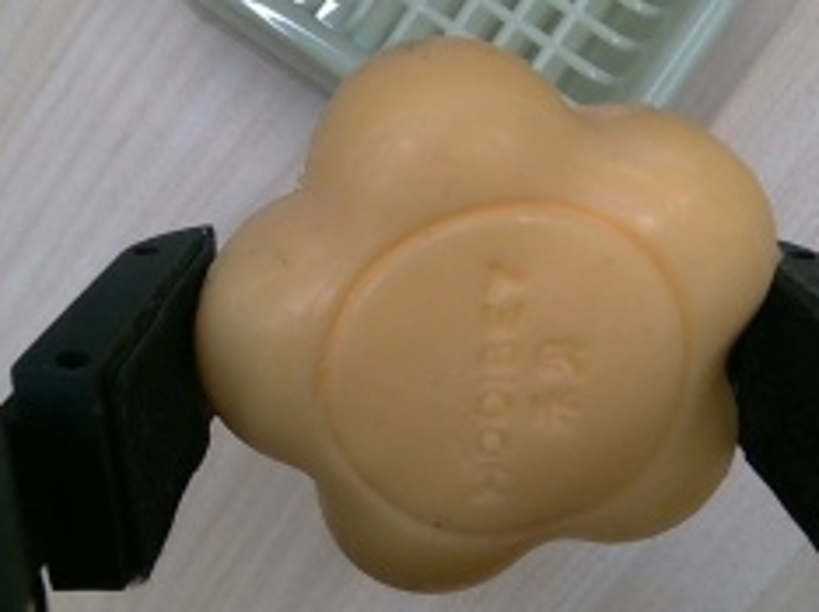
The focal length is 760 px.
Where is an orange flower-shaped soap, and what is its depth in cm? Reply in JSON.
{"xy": [481, 302], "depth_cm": 7.6}
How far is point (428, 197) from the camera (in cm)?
7.5
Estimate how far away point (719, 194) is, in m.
0.081
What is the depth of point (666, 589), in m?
0.178
